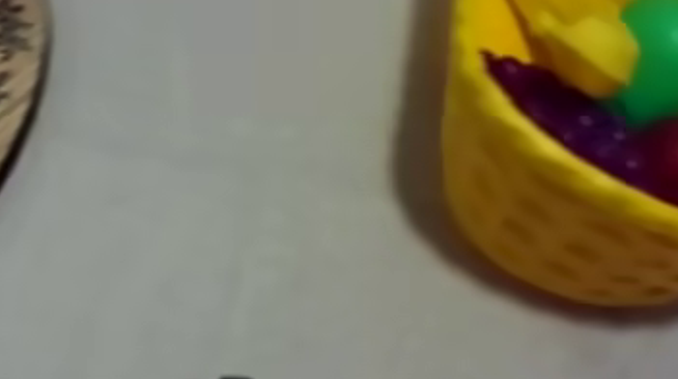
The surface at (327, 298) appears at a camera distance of 29.2 cm.
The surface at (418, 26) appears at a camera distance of 36.9 cm.
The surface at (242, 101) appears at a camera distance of 32.8 cm.
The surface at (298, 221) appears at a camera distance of 30.5 cm.
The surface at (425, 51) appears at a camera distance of 36.2 cm.
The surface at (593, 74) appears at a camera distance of 31.5 cm.
